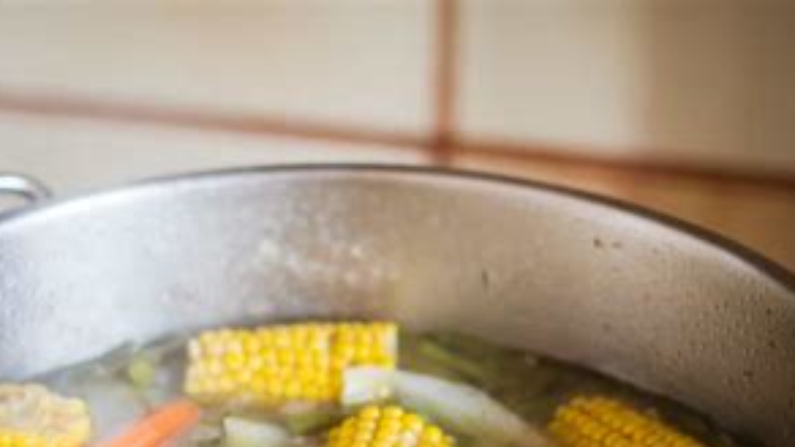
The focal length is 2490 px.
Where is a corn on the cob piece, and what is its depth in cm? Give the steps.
Position in the image: (284, 361)
Opposite edges: (186, 377), (396, 344)
Apparent span = √((396 − 186)² + (377 − 344)²) = 213 px
True span ≈ 6.3 cm
Distance = focal length × true span / apparent span = 2490 × 6.3 / 213 = 73.6 cm
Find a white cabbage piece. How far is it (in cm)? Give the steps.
Position in the image: (434, 399)
Opposite edges: (344, 377), (534, 432)
Apparent span = √((534 − 344)² + (432 − 377)²) = 198 px
True span ≈ 5.8 cm
Distance = focal length × true span / apparent span = 2490 × 5.8 / 198 = 72.9 cm
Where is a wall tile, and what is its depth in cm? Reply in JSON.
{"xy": [99, 148], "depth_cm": 84.6}
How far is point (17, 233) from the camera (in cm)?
71.6
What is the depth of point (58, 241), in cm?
72.8
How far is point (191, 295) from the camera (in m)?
0.762
